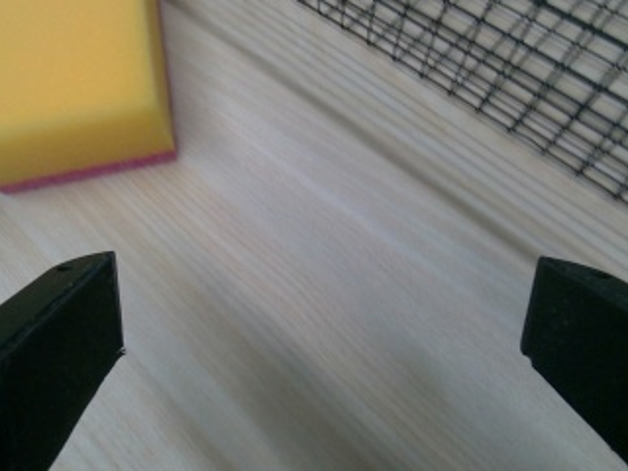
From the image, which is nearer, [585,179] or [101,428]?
[101,428]

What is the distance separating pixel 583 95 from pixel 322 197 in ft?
0.356

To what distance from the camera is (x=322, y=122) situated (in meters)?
0.166

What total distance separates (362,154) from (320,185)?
2.0 cm

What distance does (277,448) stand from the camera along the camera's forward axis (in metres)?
0.124

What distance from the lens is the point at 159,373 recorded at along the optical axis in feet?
0.426

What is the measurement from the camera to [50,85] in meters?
0.133

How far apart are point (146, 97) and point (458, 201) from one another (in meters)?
0.111

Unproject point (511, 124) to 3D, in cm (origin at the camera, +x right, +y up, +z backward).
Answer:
(7.4, 4.2, -16.7)

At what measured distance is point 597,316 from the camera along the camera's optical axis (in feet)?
0.242

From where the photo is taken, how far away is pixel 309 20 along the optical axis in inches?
7.31

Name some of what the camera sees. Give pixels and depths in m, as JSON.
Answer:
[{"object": "sponge", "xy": [59, 83], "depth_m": 0.133}]

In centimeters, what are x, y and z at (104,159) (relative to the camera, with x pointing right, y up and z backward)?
(-7.5, 2.7, -14.7)

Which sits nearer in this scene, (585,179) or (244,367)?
(244,367)

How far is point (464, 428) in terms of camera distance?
0.127 metres

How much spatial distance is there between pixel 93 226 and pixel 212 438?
3.32 inches

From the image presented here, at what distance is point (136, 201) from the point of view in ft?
0.499

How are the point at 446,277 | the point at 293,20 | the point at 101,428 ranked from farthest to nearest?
1. the point at 293,20
2. the point at 446,277
3. the point at 101,428
